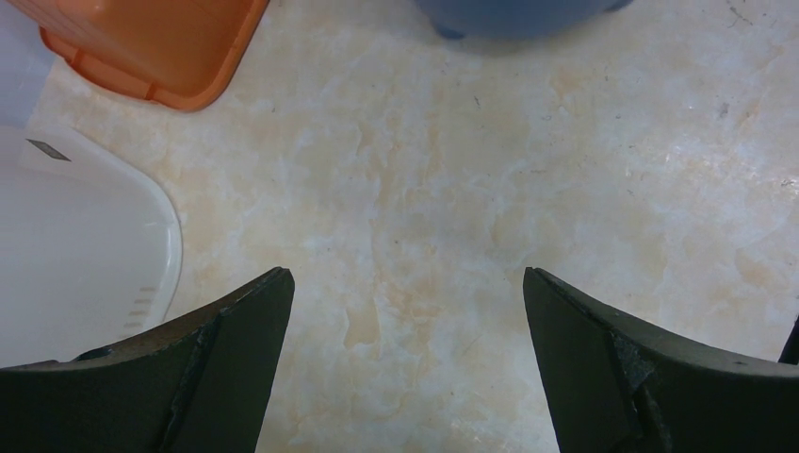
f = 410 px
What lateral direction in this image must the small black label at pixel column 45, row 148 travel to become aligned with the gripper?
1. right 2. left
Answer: 1
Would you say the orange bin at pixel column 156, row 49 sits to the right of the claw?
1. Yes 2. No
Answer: 2
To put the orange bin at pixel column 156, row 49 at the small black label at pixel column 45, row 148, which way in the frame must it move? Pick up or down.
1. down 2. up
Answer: 1
